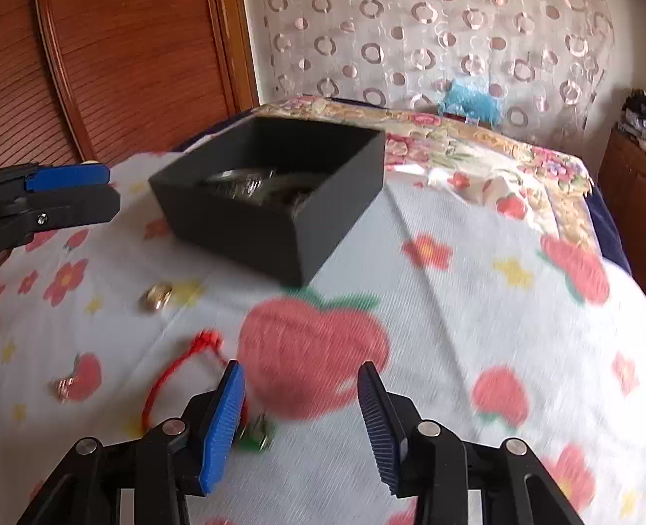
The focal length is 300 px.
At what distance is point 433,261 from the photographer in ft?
0.618

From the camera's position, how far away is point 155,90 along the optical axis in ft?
2.629

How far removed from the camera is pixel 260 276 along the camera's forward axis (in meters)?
0.185

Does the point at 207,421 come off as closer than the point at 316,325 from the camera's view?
Yes

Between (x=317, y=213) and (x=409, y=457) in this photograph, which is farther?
(x=317, y=213)

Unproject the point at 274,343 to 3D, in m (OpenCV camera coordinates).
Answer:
(-0.025, 0.041, 0.151)

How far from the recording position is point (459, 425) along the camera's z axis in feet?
0.374

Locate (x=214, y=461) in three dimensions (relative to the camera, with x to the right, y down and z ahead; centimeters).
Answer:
(-2.8, 5.3, 6.5)

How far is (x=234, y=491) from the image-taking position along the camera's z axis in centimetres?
9.7

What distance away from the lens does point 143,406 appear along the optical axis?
4.86 inches

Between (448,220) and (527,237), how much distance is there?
7.1 centimetres

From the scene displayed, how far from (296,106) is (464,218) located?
1.181 metres

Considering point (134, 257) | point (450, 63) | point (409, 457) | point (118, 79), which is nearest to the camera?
point (409, 457)

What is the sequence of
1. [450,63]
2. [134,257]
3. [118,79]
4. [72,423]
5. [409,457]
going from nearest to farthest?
[409,457]
[72,423]
[134,257]
[118,79]
[450,63]

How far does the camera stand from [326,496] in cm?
9.6

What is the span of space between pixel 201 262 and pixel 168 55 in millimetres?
1043

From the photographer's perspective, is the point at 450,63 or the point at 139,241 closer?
the point at 139,241

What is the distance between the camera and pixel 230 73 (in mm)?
1086

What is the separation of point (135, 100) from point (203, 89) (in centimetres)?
32.9

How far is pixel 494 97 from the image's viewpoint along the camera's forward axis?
142.8 cm

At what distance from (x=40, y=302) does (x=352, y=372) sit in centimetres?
26.6

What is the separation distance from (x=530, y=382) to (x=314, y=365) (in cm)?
11.7

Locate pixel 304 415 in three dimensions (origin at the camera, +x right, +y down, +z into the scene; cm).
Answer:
(-0.7, 6.8, 12.3)
